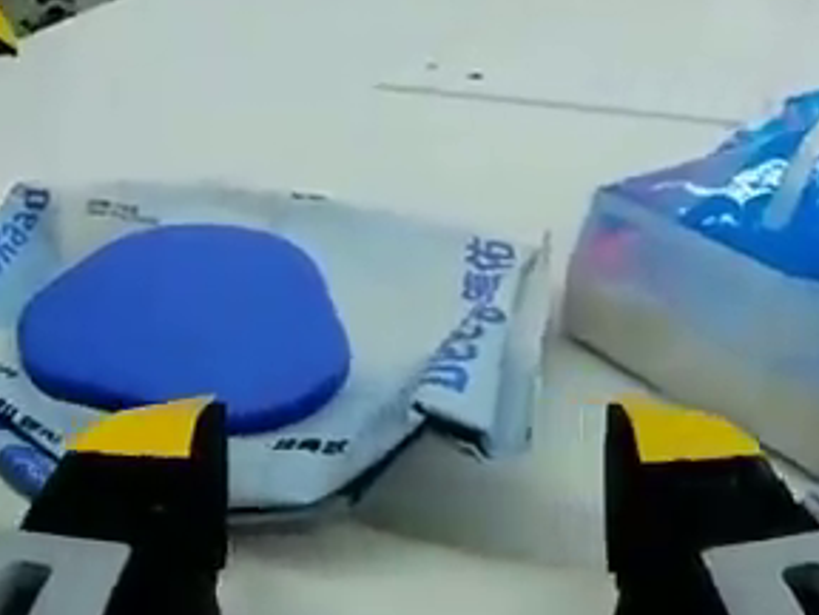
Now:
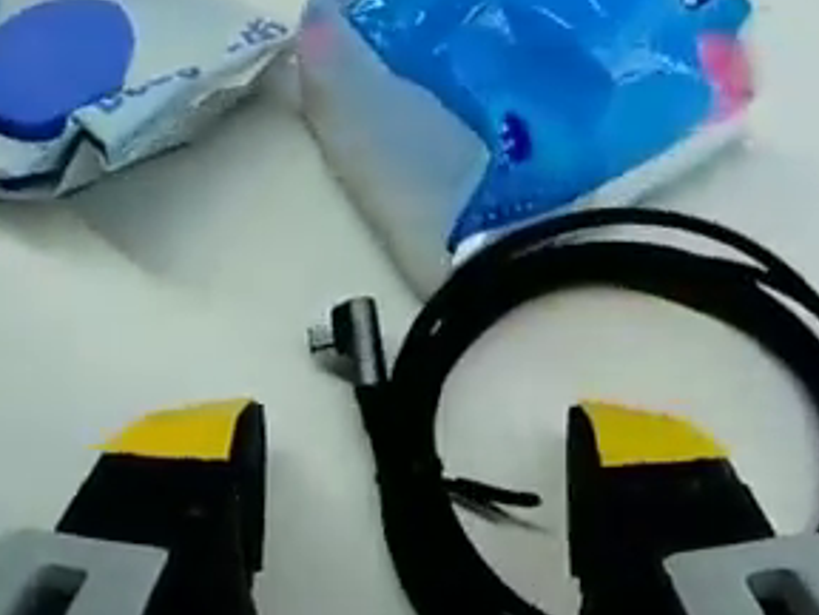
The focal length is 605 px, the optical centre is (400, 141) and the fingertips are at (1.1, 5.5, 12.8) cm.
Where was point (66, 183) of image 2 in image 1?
[373, 486]
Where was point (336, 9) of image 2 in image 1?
[662, 219]
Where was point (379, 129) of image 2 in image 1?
[753, 336]
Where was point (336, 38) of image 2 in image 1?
[660, 249]
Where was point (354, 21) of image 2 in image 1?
[699, 229]
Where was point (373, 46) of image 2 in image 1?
[745, 253]
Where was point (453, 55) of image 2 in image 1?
out of view
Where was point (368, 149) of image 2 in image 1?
[732, 361]
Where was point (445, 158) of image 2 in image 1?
out of view
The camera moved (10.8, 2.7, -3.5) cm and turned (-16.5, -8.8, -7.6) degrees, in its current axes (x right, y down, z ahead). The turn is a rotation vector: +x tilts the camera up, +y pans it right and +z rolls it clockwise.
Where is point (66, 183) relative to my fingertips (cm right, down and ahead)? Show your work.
Same point in image 1: (373, 486)
Lens distortion: too large to triangulate
Depth ~ 16.8 cm
Right of the camera ~ -10.5 cm
Down from the camera ~ 1.3 cm
From the fingertips = (right, down, depth) - fingertips = (-10.5, 1.3, 16.8) - (1.1, 5.5, 12.8) = (-11.6, -4.2, 4.0) cm
Is that point where the fingertips would close? no
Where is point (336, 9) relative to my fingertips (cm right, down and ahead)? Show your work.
Same point in image 1: (662, 219)
Lens distortion: large, but it has little effect on this depth
Without the rotation = (662, 219) rotated by (16.5, 8.8, 7.6) degrees = (778, 86)
Disparity in x = 778 - 336 = 442 px
Pixels from centre = 778 - 400 = 378 px
Depth = (focal length * move right - pixels from centre * move ahead) / disparity = (605 * 10.8 - 378 * (-3.5)) / 442 = (6534 - (-1323)) / 442 = 7857 / 442 = 17.8 cm
Right of the camera = (x - centre x) * depth / focal length = (336 - 400) * 17.8 / 605 = -1.9 cm
Down from the camera = (y - centre y) * depth / focal length = (9 - 141) * 17.8 / 605 = -3.9 cm
From the fingertips = (right, down, depth) - fingertips = (-1.9, -3.9, 17.8) - (1.1, 5.5, 12.8) = (-3.0, -9.4, 5.0) cm
Is that point where the fingertips would close? no
